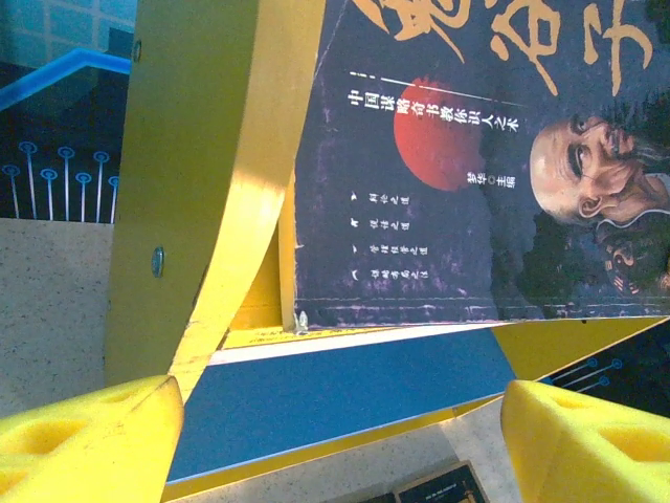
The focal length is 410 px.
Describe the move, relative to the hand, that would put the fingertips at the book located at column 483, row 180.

50 mm to the right, 30 mm up and 73 mm forward.

